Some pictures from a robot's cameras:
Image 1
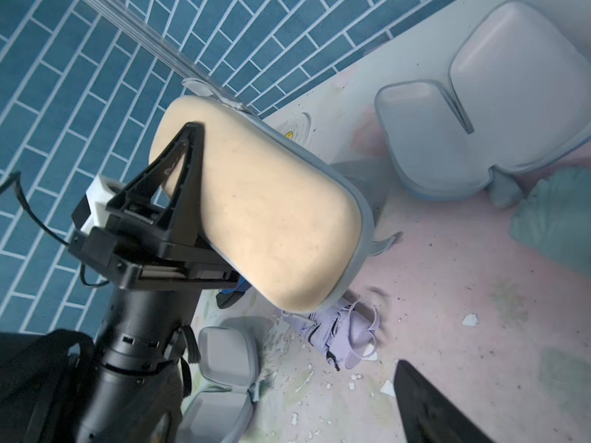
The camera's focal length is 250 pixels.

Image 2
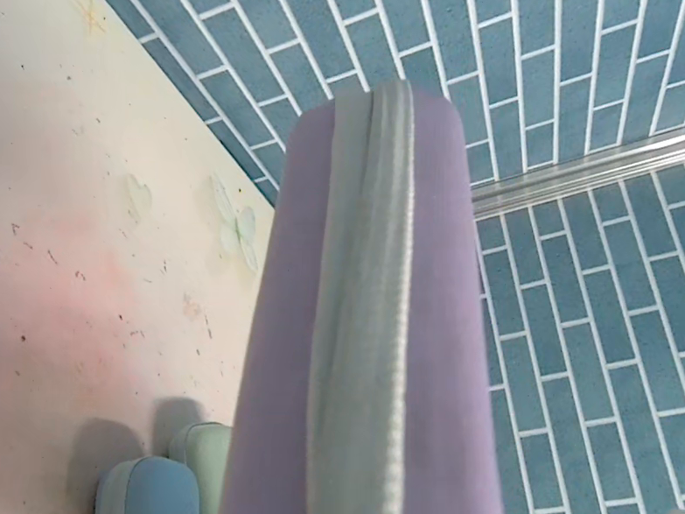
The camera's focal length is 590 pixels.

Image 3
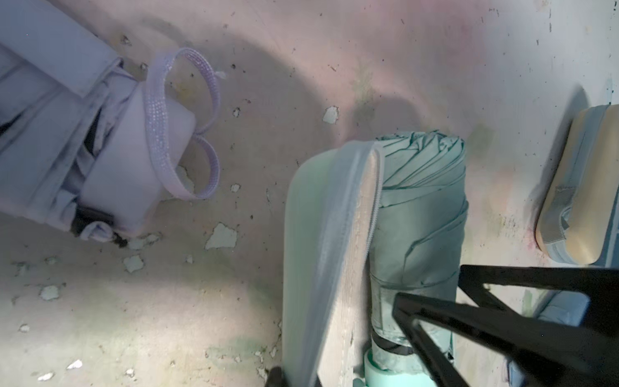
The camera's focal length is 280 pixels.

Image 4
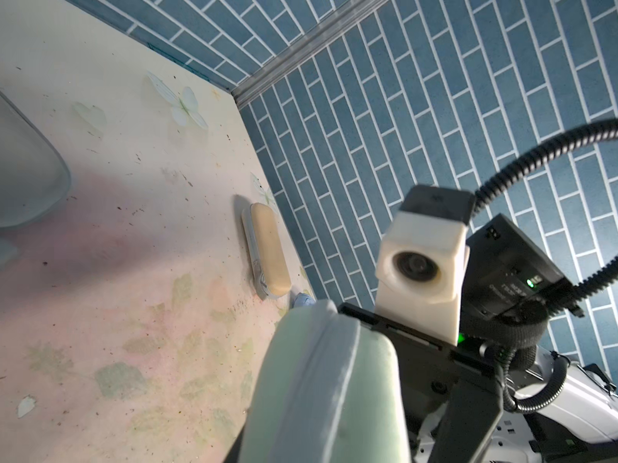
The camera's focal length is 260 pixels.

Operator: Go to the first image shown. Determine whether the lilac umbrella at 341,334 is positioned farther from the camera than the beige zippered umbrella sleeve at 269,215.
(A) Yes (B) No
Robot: (A)
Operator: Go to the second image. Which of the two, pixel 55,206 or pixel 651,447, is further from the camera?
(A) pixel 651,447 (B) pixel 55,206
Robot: (A)
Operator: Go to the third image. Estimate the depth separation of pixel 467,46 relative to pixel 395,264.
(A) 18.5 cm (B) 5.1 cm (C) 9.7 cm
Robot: (C)
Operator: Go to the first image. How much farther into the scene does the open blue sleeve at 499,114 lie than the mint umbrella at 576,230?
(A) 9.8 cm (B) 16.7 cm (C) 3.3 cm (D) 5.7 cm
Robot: (A)
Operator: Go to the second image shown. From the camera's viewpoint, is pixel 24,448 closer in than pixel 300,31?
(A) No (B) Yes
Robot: (B)
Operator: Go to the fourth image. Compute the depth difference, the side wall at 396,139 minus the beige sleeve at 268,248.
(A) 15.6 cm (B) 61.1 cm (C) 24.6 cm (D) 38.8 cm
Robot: (A)
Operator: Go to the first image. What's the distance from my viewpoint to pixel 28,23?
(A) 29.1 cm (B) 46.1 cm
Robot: (B)
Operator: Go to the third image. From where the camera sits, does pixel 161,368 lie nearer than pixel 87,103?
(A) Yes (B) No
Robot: (B)
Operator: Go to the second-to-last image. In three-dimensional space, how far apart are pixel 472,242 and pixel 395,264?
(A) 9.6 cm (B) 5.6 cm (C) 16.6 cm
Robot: (C)
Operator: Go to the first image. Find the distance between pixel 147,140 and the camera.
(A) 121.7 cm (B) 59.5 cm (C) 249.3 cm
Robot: (B)
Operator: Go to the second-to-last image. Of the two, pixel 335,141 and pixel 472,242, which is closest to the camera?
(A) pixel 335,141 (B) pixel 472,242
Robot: (A)
